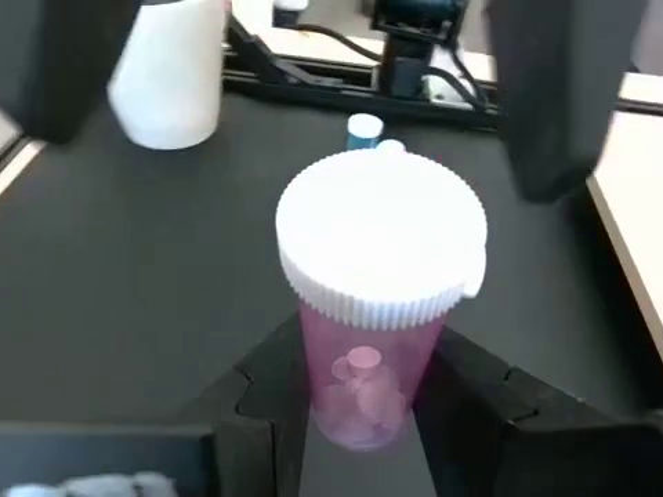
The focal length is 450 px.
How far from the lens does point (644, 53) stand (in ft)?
8.953

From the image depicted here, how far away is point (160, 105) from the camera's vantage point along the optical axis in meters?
0.384

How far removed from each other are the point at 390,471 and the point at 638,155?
0.357 meters

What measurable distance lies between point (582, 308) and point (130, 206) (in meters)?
0.374

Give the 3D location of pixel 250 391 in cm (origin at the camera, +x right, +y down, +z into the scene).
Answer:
(-1.2, 2.1, 6.5)

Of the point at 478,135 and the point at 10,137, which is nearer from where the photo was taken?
the point at 10,137

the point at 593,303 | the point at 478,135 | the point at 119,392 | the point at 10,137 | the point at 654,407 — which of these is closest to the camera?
the point at 119,392

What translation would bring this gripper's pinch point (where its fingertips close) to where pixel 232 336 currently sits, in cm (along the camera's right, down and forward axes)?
(-7.4, 4.1, 19.3)

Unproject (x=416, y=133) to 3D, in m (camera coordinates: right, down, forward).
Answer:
(0.091, -0.125, 0.486)

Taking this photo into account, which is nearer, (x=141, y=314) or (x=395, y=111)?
(x=141, y=314)

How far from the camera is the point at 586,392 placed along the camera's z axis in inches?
11.92

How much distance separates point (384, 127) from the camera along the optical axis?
0.486 m

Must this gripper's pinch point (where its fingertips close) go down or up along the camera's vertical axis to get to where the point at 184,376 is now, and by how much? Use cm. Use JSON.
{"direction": "down", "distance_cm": 6.3}

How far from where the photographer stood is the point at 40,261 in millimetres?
325

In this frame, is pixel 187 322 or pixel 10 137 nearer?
pixel 187 322

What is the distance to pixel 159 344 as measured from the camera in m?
0.293

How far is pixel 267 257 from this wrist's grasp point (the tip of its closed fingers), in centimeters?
24.9

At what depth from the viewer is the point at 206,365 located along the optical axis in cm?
28.7

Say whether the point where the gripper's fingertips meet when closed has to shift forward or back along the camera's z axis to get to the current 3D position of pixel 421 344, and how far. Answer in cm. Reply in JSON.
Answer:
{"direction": "back", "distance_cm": 4.0}

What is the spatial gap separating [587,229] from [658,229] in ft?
0.211

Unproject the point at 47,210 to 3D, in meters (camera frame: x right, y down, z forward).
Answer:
(-0.238, -0.032, 0.359)

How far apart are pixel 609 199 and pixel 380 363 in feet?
1.222

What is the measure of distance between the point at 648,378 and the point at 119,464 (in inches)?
14.69

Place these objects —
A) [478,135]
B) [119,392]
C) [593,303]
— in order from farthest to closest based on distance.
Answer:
[478,135]
[593,303]
[119,392]

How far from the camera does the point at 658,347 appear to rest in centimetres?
28.9

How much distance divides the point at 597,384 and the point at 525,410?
0.299m

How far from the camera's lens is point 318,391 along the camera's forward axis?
8.5 cm
